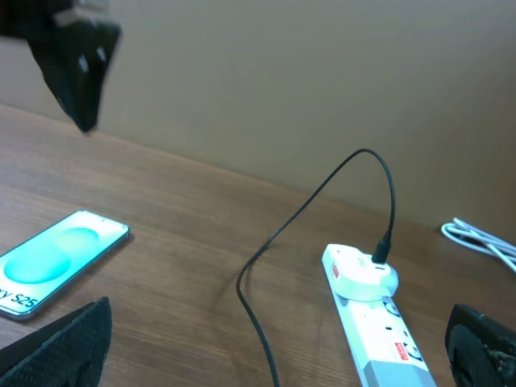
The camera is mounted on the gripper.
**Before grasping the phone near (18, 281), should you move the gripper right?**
no

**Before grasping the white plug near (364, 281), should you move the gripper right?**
yes

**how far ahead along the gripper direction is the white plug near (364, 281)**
21.9 cm

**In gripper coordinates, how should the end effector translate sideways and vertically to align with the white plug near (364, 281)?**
right 8.7 cm; down 16.2 cm

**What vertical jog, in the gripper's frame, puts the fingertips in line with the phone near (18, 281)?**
down 12.1 cm

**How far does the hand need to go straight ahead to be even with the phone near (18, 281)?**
16.4 cm

